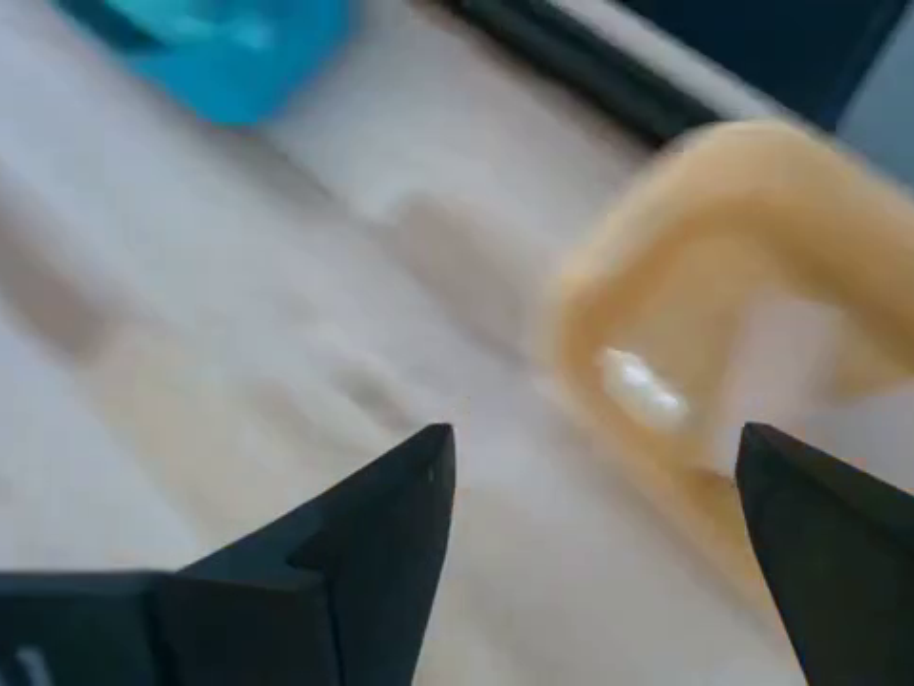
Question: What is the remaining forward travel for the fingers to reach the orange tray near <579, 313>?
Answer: 3.9 inches

